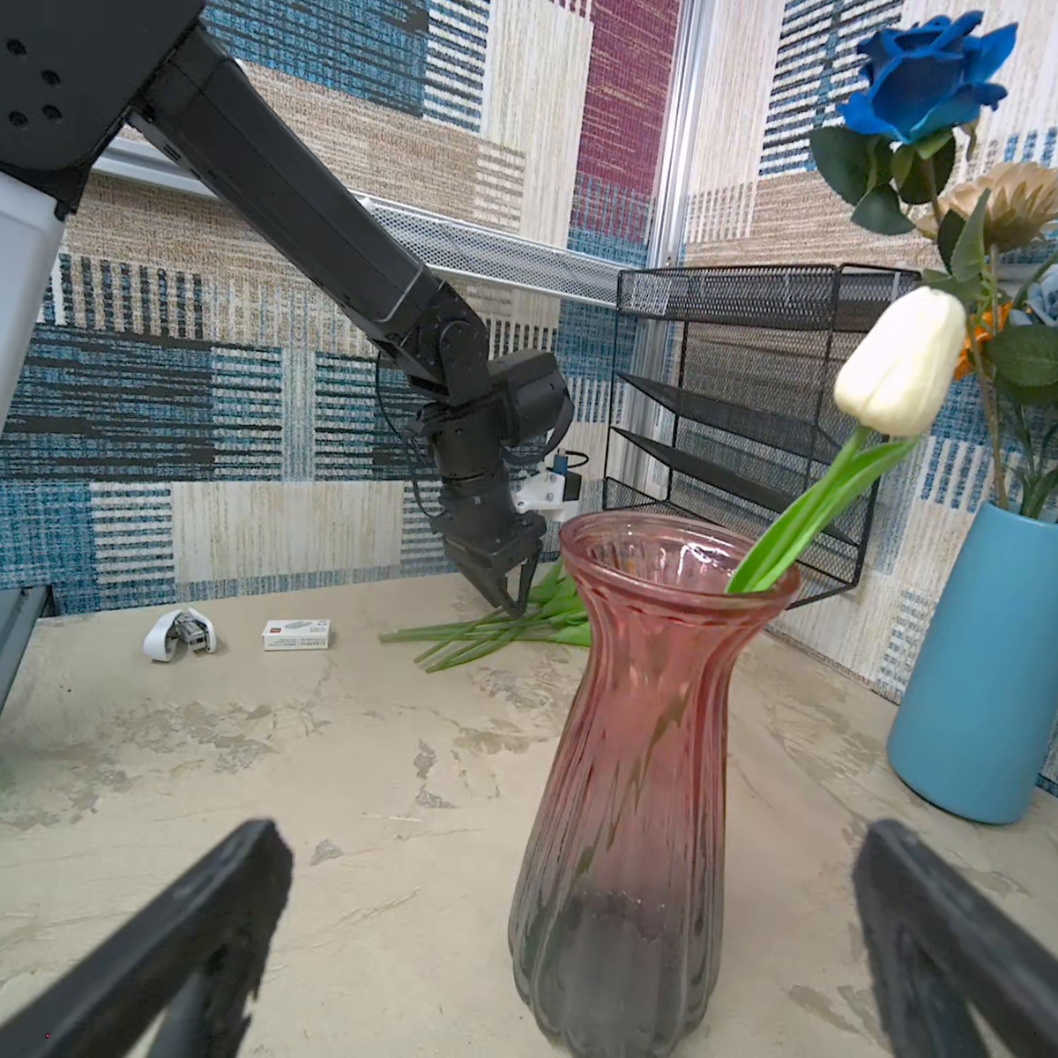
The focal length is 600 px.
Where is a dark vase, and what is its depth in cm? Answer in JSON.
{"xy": [619, 887], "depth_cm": 25.0}
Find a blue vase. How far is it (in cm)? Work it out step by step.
Location: (989, 681)
Edge pixels: (945, 809), (1046, 523)
Apparent size = √((1046 − 945)² + (809 − 523)²) = 303 px
True size ≈ 20.9 cm
Depth = focal length × true size ÷ apparent size = 600 × 20.9 ÷ 303 = 41.4 cm
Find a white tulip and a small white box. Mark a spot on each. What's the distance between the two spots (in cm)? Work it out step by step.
White tulip: at (895, 376), depth ≈ 19.1 cm
Small white box: at (284, 633), depth ≈ 56.4 cm
Offset in the image plane ≈ 40.1 cm
Depth offset = 56.4 − 19.1 = 37.3 cm
Distance = √(offset in the image plane² + depth offset²) = √(40.1² + 37.3²) = 54.8 cm
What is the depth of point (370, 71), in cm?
64.7
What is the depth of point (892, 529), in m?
0.646
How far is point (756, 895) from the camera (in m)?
0.362
